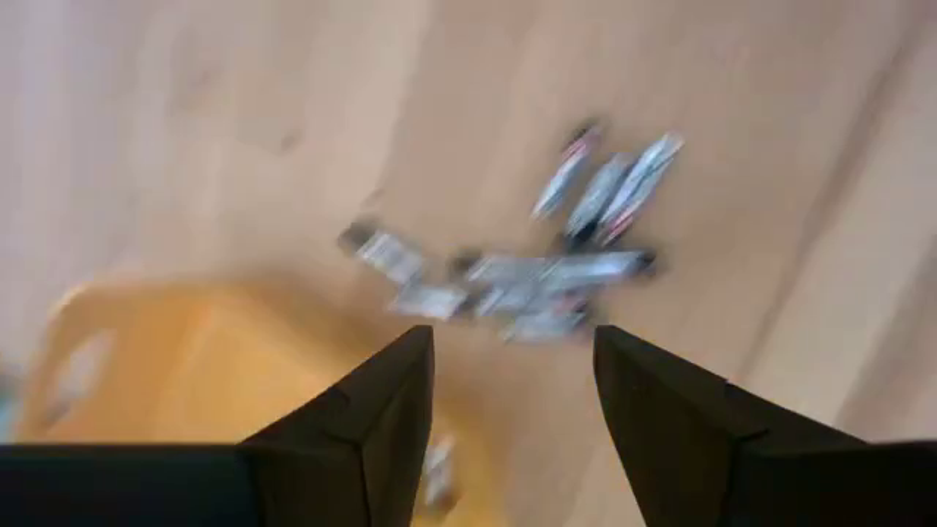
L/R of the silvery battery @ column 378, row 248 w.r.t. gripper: left
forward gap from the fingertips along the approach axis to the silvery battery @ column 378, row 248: 117 millimetres
